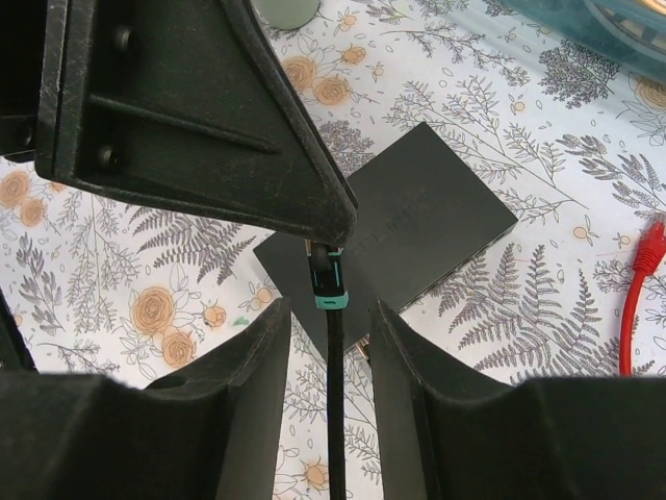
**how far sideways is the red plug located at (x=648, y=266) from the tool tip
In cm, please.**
20.0 centimetres right

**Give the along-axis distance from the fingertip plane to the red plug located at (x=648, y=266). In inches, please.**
about 3.1 inches

